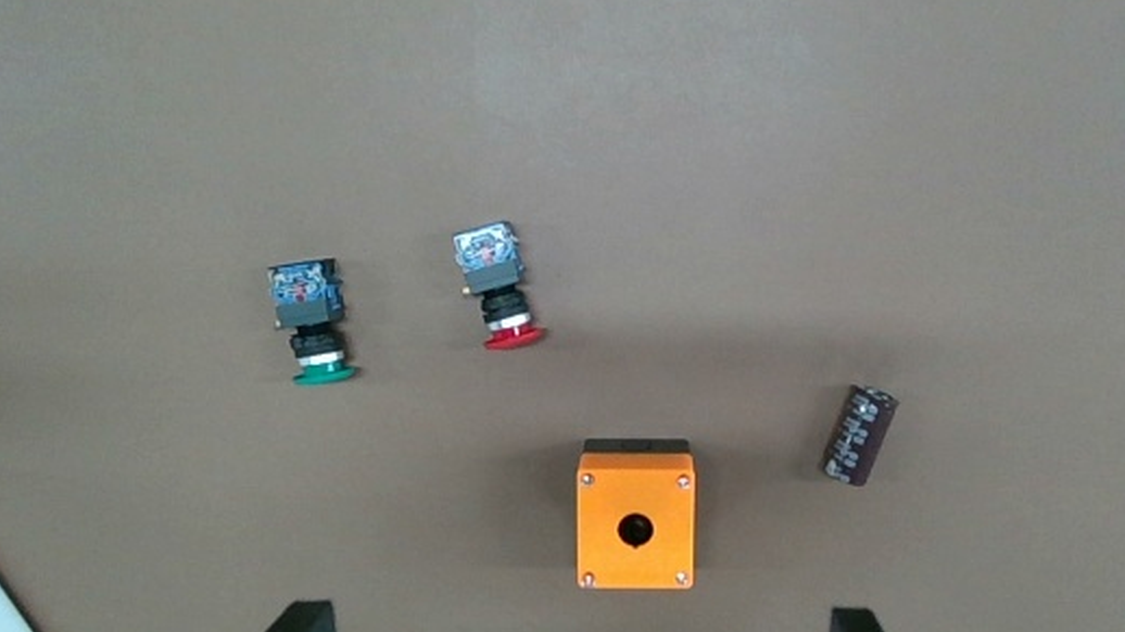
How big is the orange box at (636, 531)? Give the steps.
True size ≈ 9.3 cm
Endpoints: (636, 439), (636, 587)
Size in the image = 587 - 439 = 148 px
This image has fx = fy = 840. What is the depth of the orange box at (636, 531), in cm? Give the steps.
Distance from the camera = focal length × true size / size in the image = 840 × 9.3 / 148 = 52.8 cm
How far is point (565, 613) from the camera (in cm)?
59.3
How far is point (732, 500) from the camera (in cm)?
57.8
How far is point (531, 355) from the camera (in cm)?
56.1
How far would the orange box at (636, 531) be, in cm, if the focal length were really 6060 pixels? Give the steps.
Distance from the camera = focal length × true size / size in the image = 6060 × 9.3 / 148 = 380.8 cm
